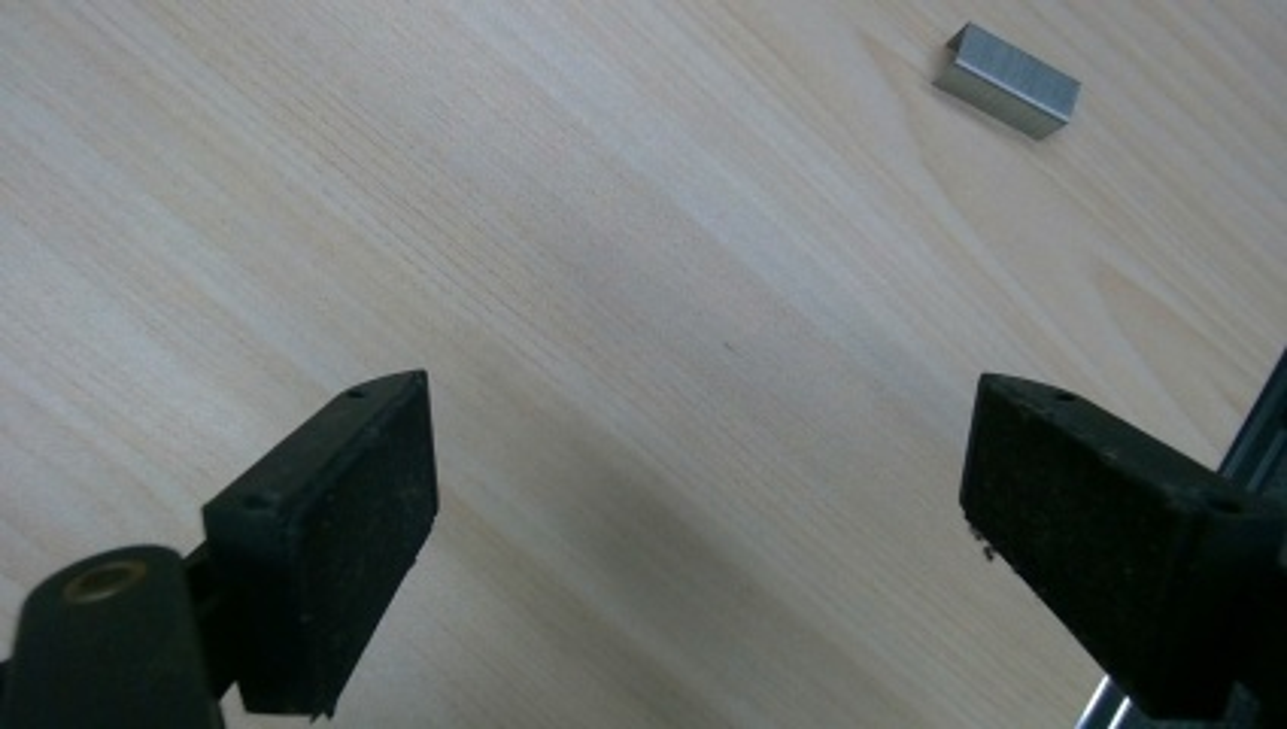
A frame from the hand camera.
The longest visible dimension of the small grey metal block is 1.4 inches.
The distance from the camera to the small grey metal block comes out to 6.4 inches.
